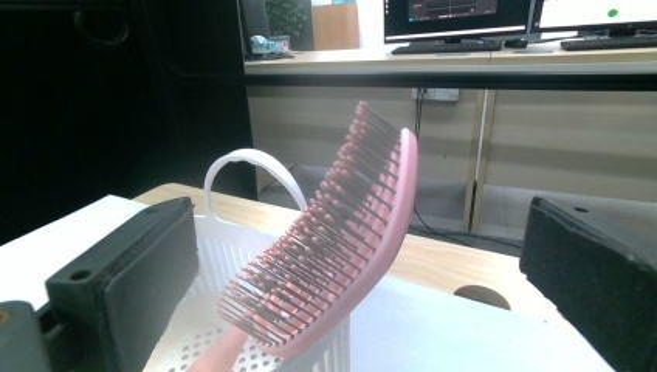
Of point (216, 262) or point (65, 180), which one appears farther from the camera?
point (65, 180)

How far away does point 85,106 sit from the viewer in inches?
49.67

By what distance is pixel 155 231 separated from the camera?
0.07 m

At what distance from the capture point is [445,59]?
1.20m

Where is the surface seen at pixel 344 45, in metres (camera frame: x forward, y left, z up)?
(3.883, -0.193, 1.609)

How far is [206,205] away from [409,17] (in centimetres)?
157.3

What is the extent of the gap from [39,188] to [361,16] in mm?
3668

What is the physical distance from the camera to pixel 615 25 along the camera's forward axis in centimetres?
118.8

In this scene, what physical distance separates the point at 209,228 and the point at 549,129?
127.2cm

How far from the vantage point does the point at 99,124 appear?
4.331 feet

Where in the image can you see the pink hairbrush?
[333, 256]

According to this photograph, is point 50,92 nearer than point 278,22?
Yes

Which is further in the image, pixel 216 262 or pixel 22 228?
pixel 22 228

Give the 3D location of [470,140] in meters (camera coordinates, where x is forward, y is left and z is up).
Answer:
(1.294, -0.548, 0.172)

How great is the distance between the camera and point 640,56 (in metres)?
0.94

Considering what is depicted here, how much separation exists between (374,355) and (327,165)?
4.619 feet

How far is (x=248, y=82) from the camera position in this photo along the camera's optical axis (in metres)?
1.20

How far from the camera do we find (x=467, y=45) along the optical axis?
1.37 m
